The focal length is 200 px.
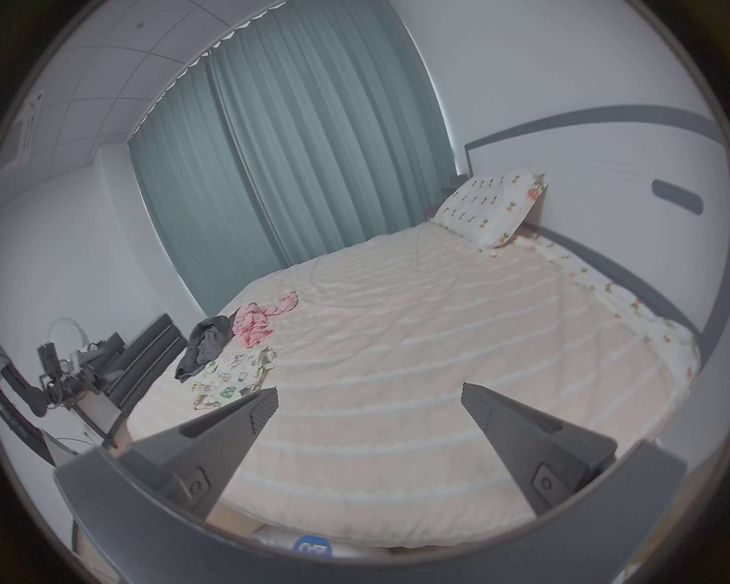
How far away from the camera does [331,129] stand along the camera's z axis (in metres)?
1.253

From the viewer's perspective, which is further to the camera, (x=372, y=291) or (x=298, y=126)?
(x=298, y=126)

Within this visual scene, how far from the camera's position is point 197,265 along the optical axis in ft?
6.290

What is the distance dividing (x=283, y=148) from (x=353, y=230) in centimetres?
92.5

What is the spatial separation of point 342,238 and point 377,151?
0.771 meters

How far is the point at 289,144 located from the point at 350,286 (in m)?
1.399

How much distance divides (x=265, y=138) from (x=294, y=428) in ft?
6.431

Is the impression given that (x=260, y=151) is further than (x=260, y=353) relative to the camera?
Yes

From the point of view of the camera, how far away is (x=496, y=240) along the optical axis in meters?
0.652

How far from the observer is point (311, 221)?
5.345 feet

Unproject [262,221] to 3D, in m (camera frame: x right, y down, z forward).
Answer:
(-0.949, -0.652, 1.642)

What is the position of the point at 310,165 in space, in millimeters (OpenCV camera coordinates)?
(-440, -1028, 1394)

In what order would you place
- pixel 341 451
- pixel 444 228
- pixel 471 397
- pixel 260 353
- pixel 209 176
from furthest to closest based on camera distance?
pixel 209 176 > pixel 444 228 > pixel 260 353 > pixel 341 451 > pixel 471 397

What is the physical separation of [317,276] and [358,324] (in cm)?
61.4

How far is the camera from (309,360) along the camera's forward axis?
506 millimetres

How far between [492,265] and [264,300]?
3.717 feet

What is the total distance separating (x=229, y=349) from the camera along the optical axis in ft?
2.362

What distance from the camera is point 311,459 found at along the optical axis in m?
0.278

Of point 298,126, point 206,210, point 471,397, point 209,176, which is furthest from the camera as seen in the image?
point 206,210

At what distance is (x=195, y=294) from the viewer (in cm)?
214.1

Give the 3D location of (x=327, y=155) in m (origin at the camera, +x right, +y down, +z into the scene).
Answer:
(-0.292, -1.083, 1.352)

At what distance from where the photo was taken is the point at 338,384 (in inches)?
16.25

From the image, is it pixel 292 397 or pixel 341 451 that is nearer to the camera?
pixel 341 451
